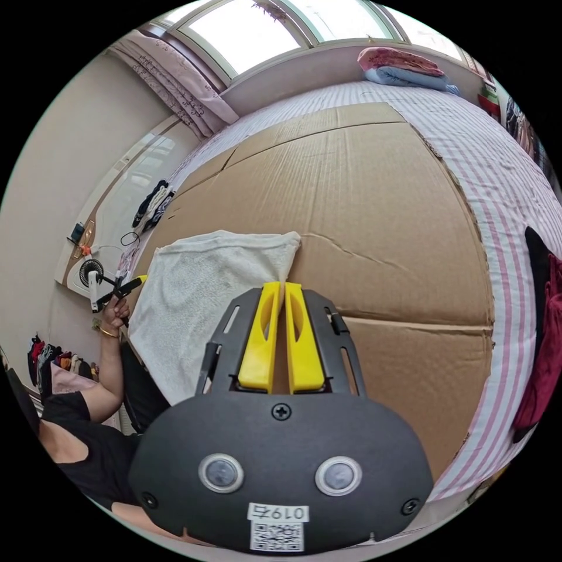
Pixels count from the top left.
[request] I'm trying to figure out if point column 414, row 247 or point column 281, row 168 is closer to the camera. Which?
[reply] point column 414, row 247
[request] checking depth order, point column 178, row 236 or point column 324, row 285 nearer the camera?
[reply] point column 324, row 285
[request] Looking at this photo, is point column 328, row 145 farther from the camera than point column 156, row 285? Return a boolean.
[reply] False
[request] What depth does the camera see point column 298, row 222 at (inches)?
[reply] 23.2
